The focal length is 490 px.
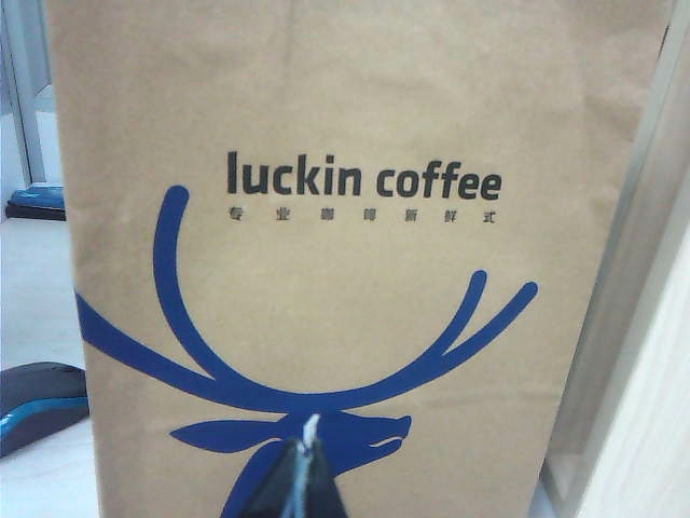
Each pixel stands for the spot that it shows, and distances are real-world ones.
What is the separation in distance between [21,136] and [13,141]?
1.8cm

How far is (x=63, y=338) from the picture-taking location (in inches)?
16.65

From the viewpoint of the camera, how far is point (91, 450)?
0.320 meters

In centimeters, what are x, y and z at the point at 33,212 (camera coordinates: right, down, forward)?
(-42.0, -6.3, 64.5)

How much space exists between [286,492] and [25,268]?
1.830 ft

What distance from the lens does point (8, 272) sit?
513 mm

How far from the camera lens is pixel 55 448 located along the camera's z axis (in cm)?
31.9

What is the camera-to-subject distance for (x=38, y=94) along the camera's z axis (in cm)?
66.2

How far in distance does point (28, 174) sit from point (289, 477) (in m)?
0.766

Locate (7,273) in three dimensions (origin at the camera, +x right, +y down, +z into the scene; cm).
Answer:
(-36.1, 1.4, 51.0)

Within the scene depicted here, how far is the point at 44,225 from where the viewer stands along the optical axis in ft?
2.060

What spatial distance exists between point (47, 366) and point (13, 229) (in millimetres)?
353

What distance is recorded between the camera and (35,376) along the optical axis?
1.089 feet

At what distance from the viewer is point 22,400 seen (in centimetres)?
31.3

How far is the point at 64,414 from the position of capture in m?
0.330

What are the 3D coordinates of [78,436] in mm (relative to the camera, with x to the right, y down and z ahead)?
(-185, 118, 329)
